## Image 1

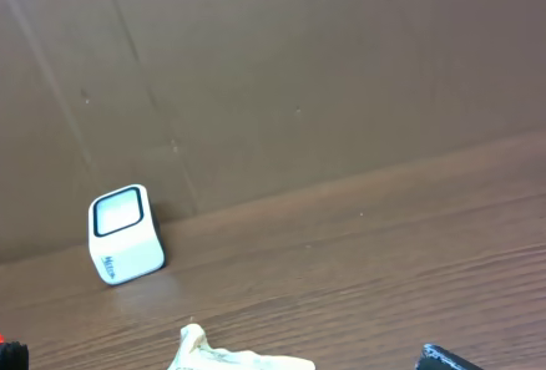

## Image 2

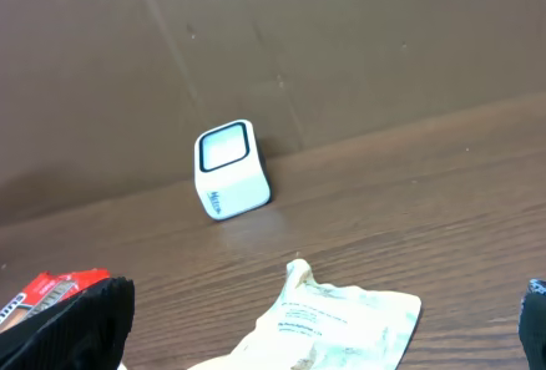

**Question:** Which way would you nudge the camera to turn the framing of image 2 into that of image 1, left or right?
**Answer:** right

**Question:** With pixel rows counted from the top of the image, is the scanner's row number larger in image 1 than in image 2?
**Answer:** yes

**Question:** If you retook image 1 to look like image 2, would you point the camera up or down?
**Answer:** down

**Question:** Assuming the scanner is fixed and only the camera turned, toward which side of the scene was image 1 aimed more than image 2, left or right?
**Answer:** right

